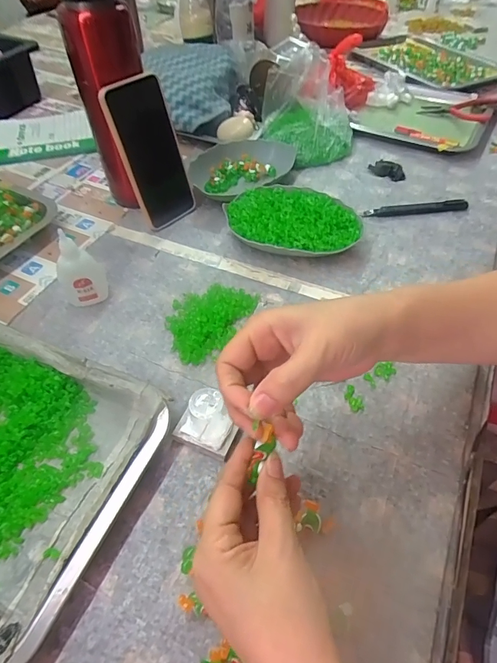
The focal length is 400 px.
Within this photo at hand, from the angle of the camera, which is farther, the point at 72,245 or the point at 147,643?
the point at 72,245

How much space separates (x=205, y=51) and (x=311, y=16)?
532 millimetres

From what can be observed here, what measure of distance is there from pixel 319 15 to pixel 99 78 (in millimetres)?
850

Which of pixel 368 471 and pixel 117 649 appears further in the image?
pixel 368 471

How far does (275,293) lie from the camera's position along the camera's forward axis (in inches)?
17.68

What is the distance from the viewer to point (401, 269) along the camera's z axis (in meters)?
0.469

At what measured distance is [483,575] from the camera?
0.371 m

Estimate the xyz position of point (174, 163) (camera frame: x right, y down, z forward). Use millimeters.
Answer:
(-94, -211, 503)

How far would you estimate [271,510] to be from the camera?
0.224 m

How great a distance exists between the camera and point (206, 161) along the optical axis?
0.587m

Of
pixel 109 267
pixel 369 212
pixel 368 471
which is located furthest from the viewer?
pixel 369 212

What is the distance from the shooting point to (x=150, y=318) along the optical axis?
428mm

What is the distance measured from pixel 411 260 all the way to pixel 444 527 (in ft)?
0.970

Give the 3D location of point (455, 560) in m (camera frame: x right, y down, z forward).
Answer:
(0.149, 0.165, 0.288)

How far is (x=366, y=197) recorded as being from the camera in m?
0.553

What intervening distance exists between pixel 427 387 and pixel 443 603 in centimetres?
16.7

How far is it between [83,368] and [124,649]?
0.210 m

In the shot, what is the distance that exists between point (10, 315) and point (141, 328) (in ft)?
0.484

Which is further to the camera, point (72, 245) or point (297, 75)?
point (297, 75)

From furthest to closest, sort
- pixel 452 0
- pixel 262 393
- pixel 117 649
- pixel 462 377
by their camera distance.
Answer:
pixel 452 0
pixel 462 377
pixel 117 649
pixel 262 393

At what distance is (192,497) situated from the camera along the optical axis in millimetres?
314

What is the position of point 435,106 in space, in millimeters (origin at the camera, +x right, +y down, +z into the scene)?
(329, -395, 701)

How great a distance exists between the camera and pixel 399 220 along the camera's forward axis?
52.1 cm
